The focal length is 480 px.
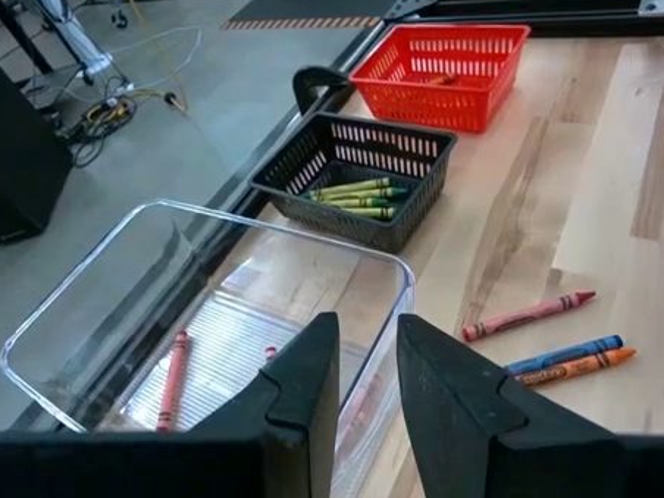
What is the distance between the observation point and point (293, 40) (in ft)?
9.083

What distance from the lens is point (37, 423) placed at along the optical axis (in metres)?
1.444

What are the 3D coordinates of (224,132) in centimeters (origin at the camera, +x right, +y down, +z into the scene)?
(-52.4, -56.2, 230.0)

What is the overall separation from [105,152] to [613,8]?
2510 millimetres

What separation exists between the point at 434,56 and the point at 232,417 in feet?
1.805

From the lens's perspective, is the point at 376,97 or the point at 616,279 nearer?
the point at 616,279

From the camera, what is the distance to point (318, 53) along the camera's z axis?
2.566m

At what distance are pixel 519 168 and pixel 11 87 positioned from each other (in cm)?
250.9

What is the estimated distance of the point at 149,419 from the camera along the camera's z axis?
0.356 metres

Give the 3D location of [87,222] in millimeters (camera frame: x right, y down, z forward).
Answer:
(-1093, -118, 2103)

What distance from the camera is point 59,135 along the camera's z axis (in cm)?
245.7

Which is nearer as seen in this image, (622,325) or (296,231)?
(622,325)

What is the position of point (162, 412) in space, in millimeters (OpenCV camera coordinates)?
(-126, 121, 349)

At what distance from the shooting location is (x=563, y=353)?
0.299 m

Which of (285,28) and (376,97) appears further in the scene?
(285,28)

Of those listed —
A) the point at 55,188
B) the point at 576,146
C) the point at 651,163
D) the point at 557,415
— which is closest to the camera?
the point at 557,415

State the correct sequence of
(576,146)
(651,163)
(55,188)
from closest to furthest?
(651,163) → (576,146) → (55,188)

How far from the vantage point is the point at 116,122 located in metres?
2.696

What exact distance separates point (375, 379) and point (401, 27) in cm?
40.5

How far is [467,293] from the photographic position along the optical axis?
35.5 cm

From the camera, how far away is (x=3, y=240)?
2.140 m

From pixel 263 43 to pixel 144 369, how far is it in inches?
111.53

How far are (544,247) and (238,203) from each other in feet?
0.917
